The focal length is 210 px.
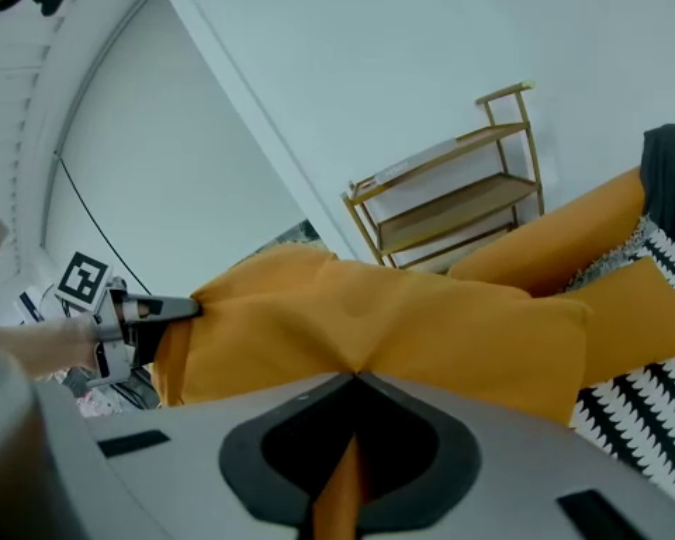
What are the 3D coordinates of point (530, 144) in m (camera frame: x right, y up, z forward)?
(0.649, 0.430, 0.481)

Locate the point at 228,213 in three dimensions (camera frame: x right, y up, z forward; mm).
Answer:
(-671, 344, 1210)

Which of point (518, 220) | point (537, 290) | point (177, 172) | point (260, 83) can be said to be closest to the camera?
point (537, 290)

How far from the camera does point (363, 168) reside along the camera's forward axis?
0.879 m

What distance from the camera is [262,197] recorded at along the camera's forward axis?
1146mm

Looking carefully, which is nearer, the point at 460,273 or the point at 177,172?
the point at 460,273

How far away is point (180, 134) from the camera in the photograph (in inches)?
37.73

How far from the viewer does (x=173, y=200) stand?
118.5 centimetres

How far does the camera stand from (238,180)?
1098 mm

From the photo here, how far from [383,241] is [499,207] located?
475 mm

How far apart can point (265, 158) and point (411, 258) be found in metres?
0.950

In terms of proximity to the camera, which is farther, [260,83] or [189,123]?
[189,123]

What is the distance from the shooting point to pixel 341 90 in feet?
2.335

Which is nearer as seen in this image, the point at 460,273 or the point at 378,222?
the point at 460,273

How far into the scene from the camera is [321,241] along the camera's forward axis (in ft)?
4.183

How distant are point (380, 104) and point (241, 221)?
3.269ft

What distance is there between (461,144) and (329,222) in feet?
2.187

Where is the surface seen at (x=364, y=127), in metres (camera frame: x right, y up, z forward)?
(0.107, 0.605, 0.784)

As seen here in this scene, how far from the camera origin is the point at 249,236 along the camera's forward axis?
1292 millimetres

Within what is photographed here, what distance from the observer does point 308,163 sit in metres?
0.896

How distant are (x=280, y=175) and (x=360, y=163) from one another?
0.370 meters

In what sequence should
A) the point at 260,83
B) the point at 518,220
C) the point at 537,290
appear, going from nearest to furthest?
the point at 537,290, the point at 260,83, the point at 518,220

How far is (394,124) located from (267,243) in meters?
0.980
